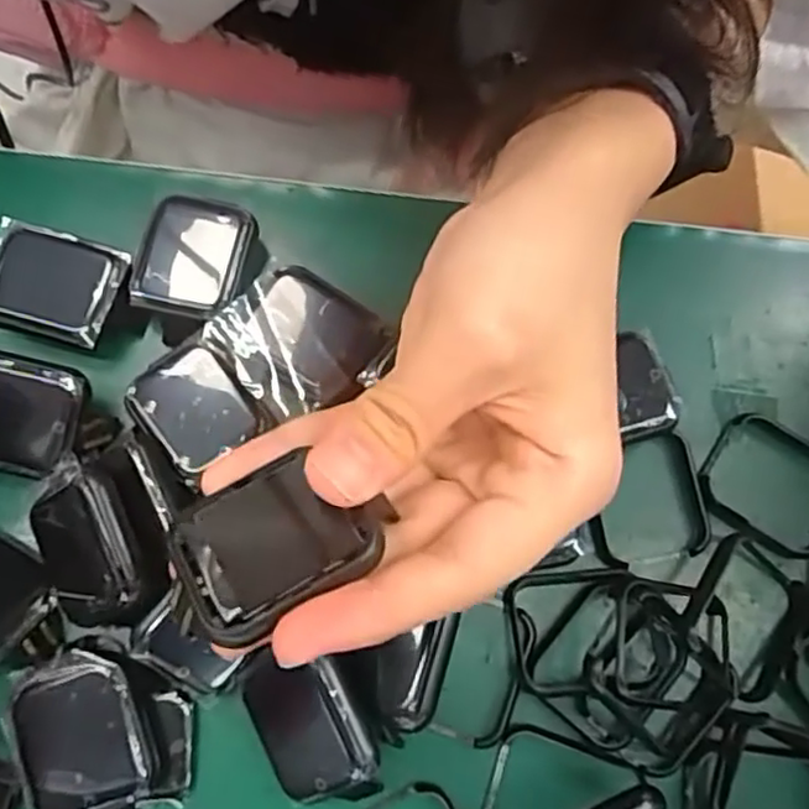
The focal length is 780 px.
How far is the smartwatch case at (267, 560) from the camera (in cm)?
17.3
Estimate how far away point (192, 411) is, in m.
0.243
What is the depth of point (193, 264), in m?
0.258
